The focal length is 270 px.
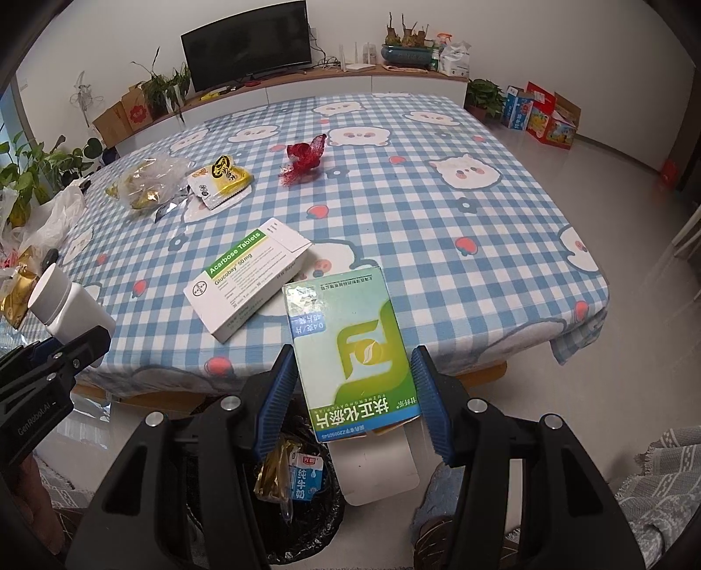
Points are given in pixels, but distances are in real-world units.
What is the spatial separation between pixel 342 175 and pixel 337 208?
65 mm

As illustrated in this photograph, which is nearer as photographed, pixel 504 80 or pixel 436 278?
pixel 436 278

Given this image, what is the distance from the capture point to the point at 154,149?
46.9 centimetres

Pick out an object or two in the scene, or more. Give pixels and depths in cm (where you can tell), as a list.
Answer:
- green medicine box [350, 346]: 11.6 cm
- bin [324, 521]

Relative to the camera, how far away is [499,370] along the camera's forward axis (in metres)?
0.468

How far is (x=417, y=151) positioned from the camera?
1.167 ft

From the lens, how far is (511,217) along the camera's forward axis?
0.907 feet

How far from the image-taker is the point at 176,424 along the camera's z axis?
0.064 metres

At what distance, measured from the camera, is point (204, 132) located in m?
0.471

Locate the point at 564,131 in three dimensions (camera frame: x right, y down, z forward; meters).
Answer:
(1.522, -1.133, 1.304)

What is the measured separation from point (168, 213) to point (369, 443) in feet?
1.231

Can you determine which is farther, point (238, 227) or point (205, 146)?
point (205, 146)

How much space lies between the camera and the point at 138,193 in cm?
27.9

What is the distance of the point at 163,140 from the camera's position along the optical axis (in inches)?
19.55

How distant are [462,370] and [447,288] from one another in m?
0.094

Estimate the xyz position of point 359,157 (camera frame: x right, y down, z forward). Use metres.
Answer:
(0.003, -0.178, 0.346)

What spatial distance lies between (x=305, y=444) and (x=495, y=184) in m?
0.590

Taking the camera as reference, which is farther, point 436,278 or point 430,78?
point 430,78
